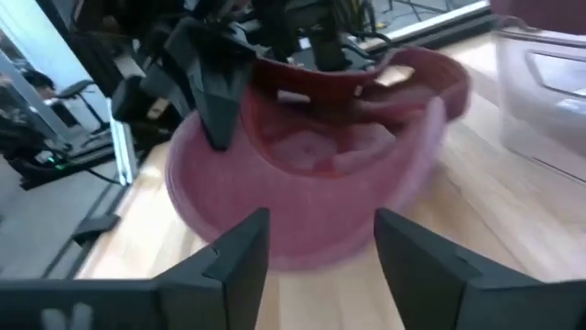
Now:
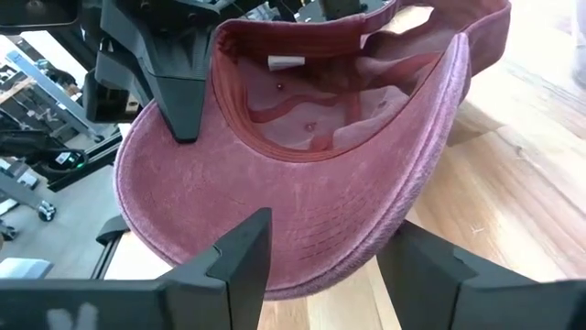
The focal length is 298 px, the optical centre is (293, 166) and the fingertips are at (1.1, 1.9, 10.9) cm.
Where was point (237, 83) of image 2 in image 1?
[256, 108]
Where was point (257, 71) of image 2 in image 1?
[265, 100]
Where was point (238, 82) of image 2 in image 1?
[256, 107]
